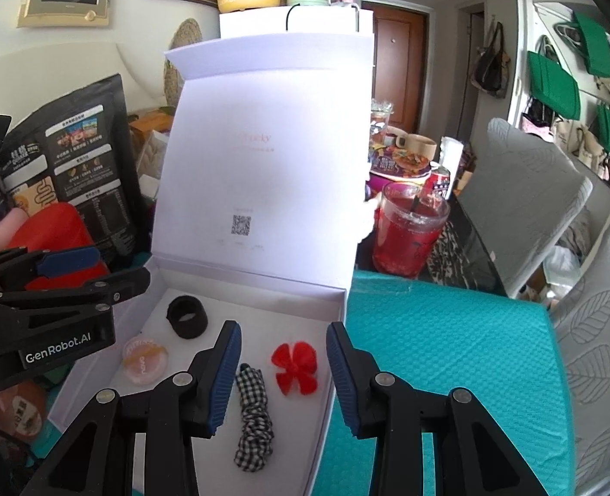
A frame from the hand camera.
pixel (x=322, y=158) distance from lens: 23.6 centimeters
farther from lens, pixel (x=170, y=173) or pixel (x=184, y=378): pixel (x=170, y=173)
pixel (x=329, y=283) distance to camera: 24.2 centimeters
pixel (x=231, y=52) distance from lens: 21.5 centimeters
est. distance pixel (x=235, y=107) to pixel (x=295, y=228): 14.5 centimeters
